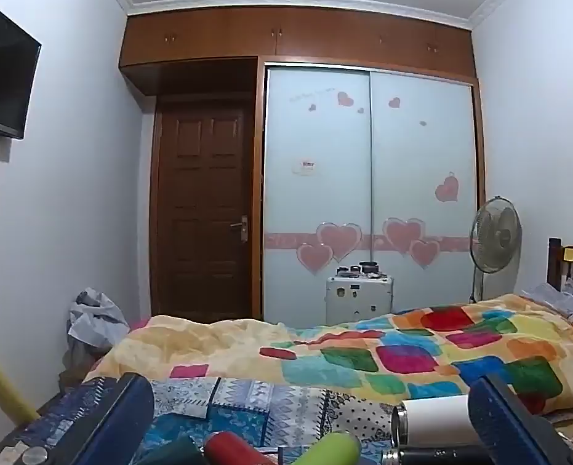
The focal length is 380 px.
Pixel (278,274) is how far from the camera? Give it in metres.
2.4
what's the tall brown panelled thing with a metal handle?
it's a wooden door.
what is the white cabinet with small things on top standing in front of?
it's in front of the sliding wardrobe doors with pink hearts on them.
Give an estimate of the distance between the white cup at (430,418) and pixel (278,274). Give it in metres.
1.9
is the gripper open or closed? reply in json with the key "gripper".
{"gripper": "open"}
Find the depth of the white cup at (430,418). Give it in metres.
0.4
